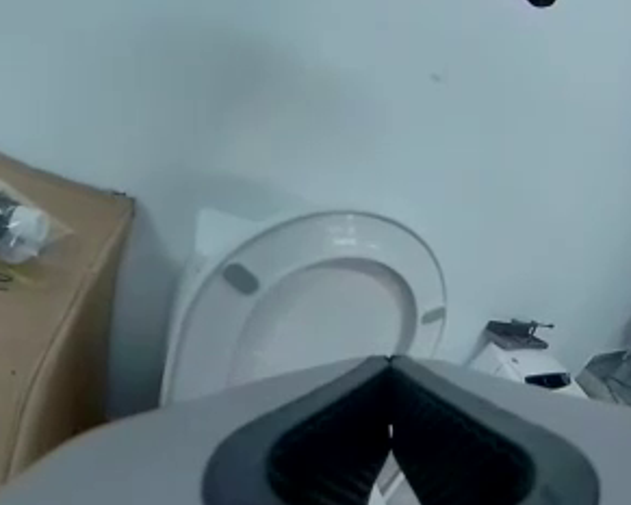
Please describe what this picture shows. A dark two-fingered gripper is in front of a white toilet with its seat raised, beside a pale wall and a brown cardboard box.
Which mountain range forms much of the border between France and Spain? The Pyrenees
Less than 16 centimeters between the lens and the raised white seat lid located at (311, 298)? no
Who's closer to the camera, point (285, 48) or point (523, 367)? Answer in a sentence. The nearer to the camera, of point (285, 48) and point (523, 367), is point (285, 48).
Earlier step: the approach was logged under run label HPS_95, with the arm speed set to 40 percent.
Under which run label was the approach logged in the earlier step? The approach was logged under run label HPS_95.
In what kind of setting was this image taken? Indoors, against a plain pale wall
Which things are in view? Toilet, cardboard box, clear plastic packaging, gripper, small white and black object
